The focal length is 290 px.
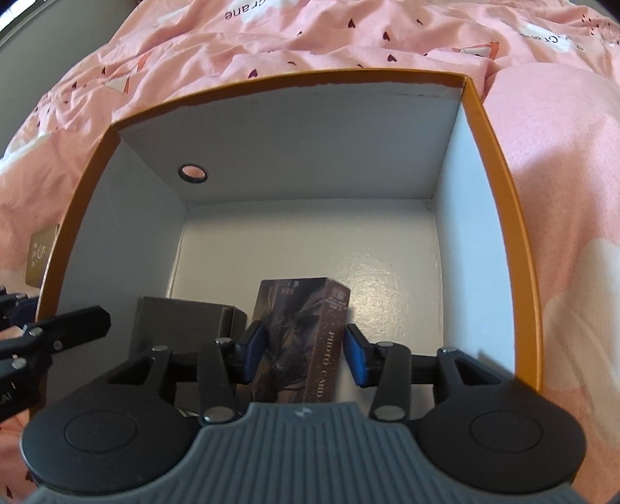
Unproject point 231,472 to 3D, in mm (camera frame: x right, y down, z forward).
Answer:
(-13, 37, 39)

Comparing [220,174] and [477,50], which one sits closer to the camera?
[220,174]

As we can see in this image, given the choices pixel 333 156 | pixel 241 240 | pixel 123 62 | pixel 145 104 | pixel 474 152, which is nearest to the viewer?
pixel 474 152

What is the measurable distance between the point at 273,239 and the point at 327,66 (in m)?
0.18

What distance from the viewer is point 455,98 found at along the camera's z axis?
115mm

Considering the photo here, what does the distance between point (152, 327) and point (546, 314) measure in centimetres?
24.4

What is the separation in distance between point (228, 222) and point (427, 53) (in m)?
0.30

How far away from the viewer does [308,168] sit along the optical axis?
0.613ft

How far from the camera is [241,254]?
21.7 cm

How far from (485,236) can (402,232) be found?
0.10 metres

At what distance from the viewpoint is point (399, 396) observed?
63mm

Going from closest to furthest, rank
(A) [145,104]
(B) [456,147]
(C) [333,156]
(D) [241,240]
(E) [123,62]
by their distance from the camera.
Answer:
(B) [456,147] < (C) [333,156] < (D) [241,240] < (A) [145,104] < (E) [123,62]

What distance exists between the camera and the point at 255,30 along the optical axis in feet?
1.09

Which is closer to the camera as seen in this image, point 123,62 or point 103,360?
point 103,360

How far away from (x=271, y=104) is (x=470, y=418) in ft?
0.51

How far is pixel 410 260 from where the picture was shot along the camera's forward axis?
0.19 metres

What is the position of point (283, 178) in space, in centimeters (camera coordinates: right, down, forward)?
(-1.7, -5.8, 19.9)

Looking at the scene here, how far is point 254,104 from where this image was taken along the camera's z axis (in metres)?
0.14

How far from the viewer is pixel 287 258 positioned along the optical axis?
0.687 ft

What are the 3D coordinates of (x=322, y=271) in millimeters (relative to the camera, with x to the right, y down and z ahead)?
(11, 8, 201)

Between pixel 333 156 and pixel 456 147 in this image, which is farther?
pixel 333 156

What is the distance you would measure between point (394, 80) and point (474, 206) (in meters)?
0.07

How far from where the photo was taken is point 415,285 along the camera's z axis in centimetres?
18.5
